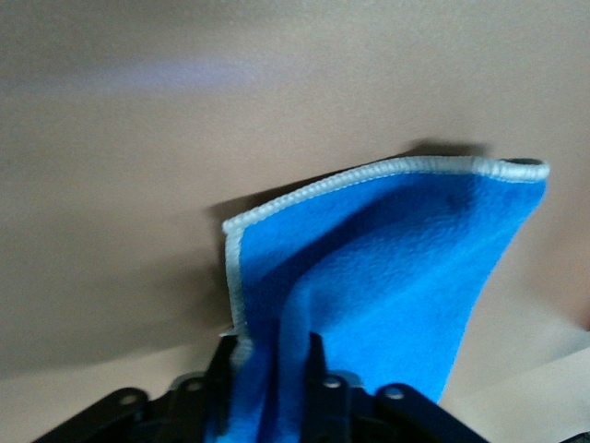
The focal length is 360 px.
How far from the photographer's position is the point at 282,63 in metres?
0.101

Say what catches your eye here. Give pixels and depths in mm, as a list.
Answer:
- blue cloth [387,286]: 136 mm

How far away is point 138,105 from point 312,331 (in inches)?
3.79

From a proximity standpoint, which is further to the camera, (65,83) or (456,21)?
(456,21)

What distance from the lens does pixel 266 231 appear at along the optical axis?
12.9cm

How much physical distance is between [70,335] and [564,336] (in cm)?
38.7

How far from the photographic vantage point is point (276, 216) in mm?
127

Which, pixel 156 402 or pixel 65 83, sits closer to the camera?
pixel 65 83

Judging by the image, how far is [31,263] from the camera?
0.372 ft

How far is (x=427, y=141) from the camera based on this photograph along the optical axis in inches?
5.29

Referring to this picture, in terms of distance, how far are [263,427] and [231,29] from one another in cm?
11.9

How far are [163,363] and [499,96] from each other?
0.180m

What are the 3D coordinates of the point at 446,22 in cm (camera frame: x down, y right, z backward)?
(-6.2, 4.6, -10.9)

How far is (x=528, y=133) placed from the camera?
0.489 feet

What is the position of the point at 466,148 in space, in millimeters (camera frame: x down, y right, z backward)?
(-30, 68, -143)

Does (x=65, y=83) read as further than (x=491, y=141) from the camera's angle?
No

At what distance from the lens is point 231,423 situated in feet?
0.376

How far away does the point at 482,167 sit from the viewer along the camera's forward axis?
0.131m
